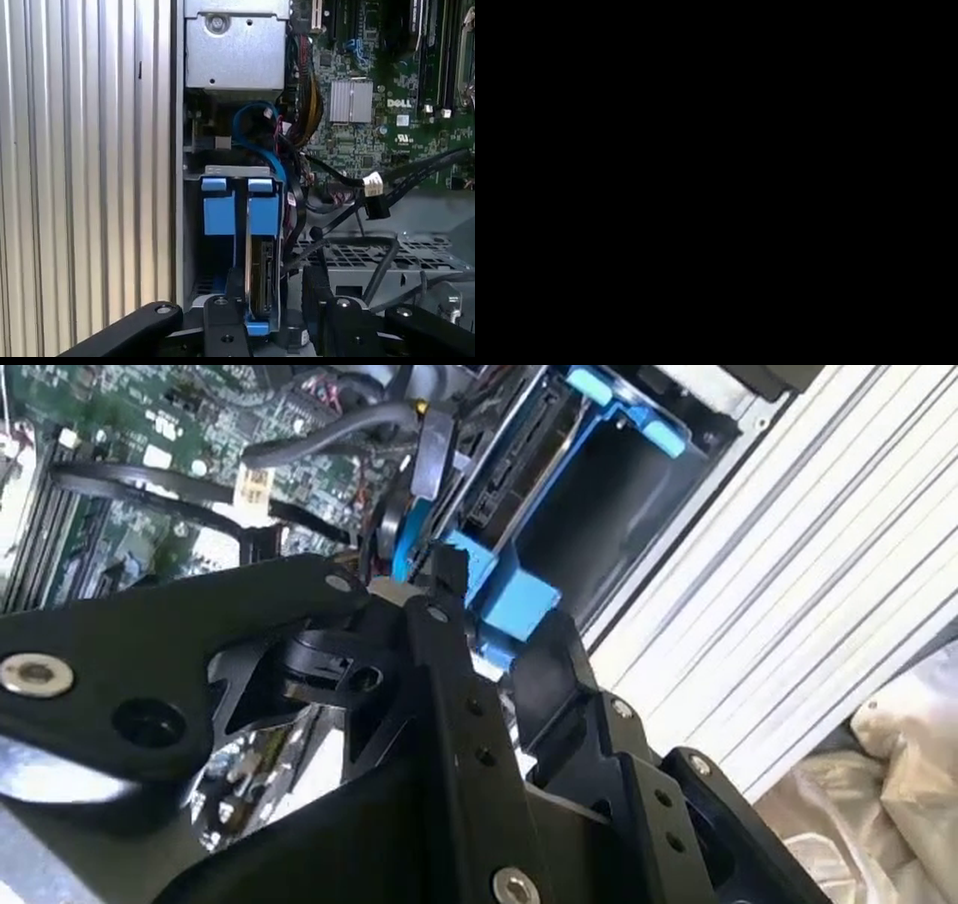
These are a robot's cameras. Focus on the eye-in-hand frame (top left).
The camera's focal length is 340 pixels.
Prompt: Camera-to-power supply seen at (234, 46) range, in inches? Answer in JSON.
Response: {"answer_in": 8.3}

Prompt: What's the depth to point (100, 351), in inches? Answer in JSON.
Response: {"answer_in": 3.4}

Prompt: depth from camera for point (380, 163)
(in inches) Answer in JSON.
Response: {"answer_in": 14.2}

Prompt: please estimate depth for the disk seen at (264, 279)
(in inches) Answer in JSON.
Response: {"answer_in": 9.6}

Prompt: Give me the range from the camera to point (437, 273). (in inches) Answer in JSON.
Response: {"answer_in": 11.2}

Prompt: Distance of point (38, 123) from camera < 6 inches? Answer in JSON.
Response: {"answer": false}

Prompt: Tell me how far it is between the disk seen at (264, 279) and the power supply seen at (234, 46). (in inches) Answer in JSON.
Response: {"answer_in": 6.3}

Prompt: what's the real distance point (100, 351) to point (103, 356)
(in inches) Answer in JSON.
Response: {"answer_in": 0.1}

